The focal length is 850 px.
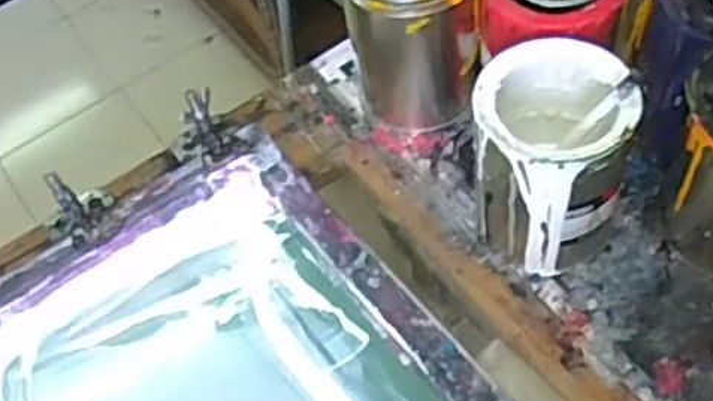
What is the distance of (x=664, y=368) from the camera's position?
0.593 metres

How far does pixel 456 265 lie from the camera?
0.662 meters

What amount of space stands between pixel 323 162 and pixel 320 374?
0.665ft

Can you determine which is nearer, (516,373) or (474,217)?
(516,373)

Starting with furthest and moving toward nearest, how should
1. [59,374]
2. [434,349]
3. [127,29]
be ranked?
[127,29]
[59,374]
[434,349]

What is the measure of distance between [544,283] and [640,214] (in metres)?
0.100

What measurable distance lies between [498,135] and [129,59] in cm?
153.3

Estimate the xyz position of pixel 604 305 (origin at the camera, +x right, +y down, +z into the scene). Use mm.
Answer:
(187, 79, 626)

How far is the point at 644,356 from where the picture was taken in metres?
0.601

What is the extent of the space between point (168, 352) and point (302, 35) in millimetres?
691

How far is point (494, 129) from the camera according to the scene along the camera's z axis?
21.96 inches

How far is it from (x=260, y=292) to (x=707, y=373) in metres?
0.334

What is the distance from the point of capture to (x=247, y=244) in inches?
26.80

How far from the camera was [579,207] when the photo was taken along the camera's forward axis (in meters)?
0.569

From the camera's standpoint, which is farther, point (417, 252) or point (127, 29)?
point (127, 29)

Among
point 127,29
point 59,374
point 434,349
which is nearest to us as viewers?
point 434,349

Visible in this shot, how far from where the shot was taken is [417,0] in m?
0.625

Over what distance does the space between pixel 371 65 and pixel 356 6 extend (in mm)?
63

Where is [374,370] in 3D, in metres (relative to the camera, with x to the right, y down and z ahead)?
(0.013, 0.120, 0.595)

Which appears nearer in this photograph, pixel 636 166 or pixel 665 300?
pixel 665 300

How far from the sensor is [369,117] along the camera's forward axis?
751mm

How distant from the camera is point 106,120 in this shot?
173.7 cm

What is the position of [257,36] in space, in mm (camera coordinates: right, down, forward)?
(-194, -324, 1691)
